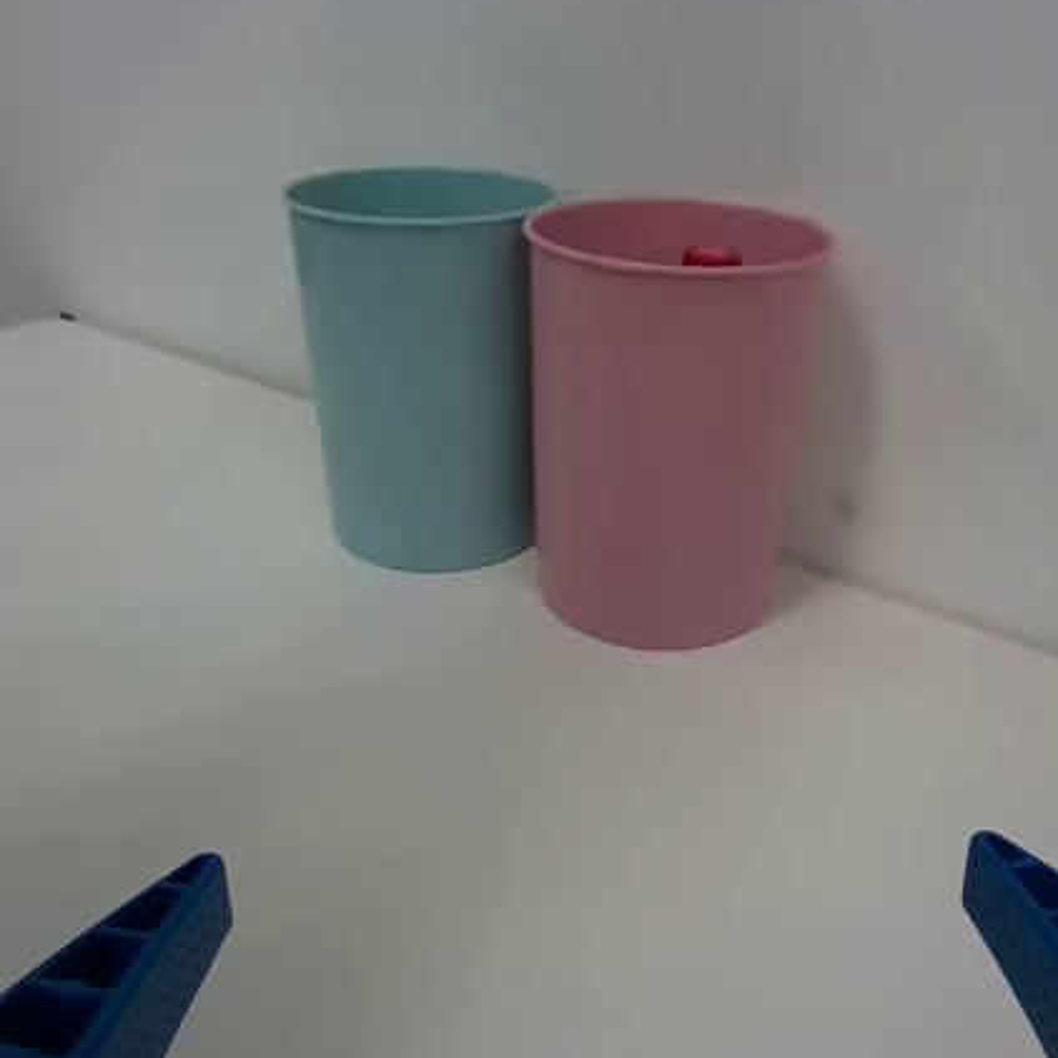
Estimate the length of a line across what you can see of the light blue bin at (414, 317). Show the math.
Real span: about 26.5 cm
Edge pixels: (419, 169), (419, 570)
Apparent span = 570 - 169 = 401 px
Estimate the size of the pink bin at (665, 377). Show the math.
Real span: about 26.3 cm
Edge pixels: (678, 201), (678, 648)
Apparent span = 648 - 201 = 447 px
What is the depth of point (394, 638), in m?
0.572
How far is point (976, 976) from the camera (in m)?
0.391
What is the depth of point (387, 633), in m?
0.577
